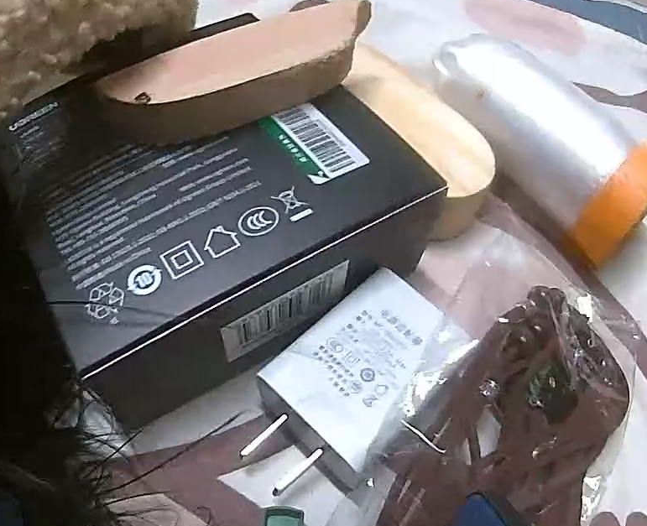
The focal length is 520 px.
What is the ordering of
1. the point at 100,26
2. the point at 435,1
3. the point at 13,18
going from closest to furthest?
1. the point at 13,18
2. the point at 100,26
3. the point at 435,1

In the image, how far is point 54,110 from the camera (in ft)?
0.46

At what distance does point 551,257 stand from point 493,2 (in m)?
0.14

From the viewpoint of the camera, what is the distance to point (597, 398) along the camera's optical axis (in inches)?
5.04

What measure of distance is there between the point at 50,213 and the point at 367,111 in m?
0.09

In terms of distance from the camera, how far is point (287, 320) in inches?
5.28

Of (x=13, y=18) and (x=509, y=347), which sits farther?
(x=509, y=347)

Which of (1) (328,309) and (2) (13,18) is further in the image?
(1) (328,309)

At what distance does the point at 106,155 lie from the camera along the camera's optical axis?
0.430ft

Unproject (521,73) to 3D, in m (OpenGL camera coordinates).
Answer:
(0.071, 0.068, -0.167)

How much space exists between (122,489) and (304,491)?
0.157ft

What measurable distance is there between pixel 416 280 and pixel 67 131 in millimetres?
112

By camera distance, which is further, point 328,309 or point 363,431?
point 328,309

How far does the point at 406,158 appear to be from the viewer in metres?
0.14

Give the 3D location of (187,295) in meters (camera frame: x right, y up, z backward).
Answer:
(-0.030, -0.007, -0.111)

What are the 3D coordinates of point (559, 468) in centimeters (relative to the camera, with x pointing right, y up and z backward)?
(6.6, -5.2, -12.2)

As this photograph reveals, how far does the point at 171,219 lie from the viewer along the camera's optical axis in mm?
121

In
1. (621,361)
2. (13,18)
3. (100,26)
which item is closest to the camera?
(13,18)

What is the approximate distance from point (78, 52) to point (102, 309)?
71 millimetres

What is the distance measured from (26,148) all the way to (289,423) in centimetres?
10.9

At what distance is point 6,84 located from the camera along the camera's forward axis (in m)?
0.11

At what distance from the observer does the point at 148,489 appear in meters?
0.12

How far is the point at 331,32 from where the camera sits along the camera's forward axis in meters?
0.15
